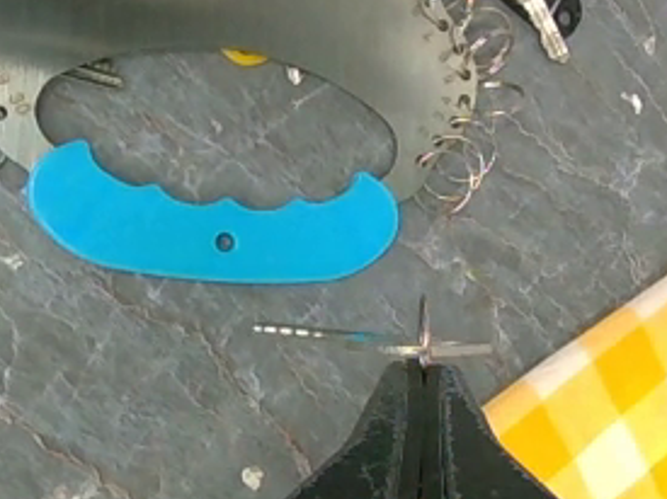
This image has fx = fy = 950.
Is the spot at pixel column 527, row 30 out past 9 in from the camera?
Yes.
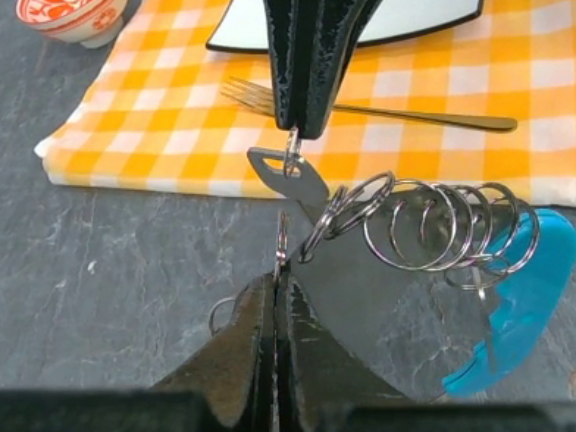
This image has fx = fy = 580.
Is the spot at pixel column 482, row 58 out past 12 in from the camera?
Yes.
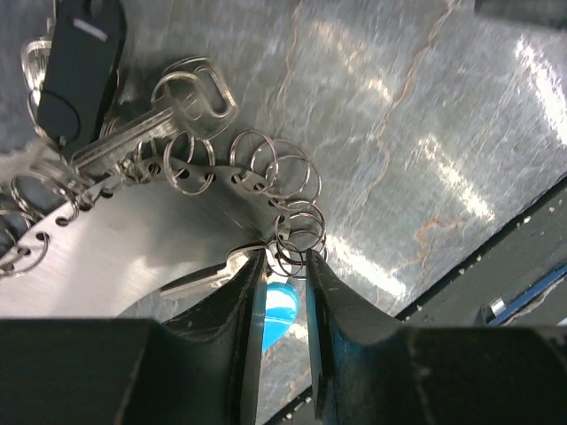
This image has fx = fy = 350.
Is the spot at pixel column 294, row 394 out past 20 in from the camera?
No.
